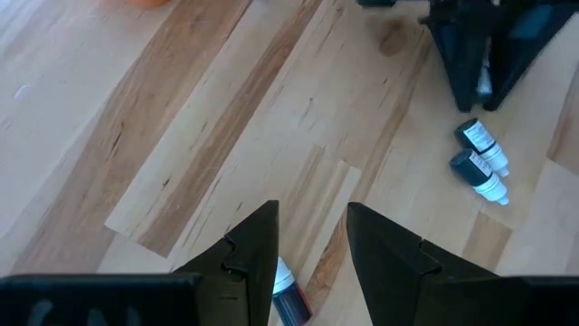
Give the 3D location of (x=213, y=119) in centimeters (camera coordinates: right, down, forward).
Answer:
(-5.4, -3.2, 20.3)

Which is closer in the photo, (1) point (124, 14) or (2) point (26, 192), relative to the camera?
(2) point (26, 192)

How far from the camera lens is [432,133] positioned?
0.227 metres

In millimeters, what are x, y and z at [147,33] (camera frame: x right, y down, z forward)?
(-102, -93, 205)

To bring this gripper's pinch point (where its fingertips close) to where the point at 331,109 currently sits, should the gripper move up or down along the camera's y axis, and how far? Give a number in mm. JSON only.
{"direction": "up", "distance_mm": 61}

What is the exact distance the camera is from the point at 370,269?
8.4 centimetres

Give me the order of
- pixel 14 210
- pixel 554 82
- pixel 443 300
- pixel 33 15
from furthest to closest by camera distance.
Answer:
pixel 554 82, pixel 33 15, pixel 14 210, pixel 443 300

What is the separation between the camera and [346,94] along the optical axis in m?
0.221

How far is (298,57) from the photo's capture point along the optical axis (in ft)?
0.723

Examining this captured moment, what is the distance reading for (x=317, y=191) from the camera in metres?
0.206

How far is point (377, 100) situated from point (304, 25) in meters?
0.081

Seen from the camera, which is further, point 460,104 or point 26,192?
point 460,104

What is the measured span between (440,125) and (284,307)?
0.581ft

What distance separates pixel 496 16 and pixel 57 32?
0.984 ft

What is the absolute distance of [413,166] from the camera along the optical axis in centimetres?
22.1

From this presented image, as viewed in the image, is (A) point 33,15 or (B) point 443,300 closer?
(B) point 443,300

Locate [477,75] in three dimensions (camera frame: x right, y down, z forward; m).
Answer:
(0.134, -0.065, 0.209)

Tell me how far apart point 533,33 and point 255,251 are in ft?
0.782

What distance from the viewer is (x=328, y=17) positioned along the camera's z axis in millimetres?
230

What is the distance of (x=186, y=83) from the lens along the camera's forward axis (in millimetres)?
204

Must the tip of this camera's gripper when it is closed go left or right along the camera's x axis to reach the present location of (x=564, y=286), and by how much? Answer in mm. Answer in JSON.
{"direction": "right", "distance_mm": 23}

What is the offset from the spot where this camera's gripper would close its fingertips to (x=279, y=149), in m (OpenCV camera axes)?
(-0.019, -0.030, 0.097)

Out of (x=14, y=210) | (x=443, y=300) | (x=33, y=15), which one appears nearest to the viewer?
(x=443, y=300)

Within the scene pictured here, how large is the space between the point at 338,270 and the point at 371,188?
0.062 meters

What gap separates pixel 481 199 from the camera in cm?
22.5

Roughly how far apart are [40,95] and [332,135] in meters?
0.196

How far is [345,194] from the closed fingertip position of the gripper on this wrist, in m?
0.103
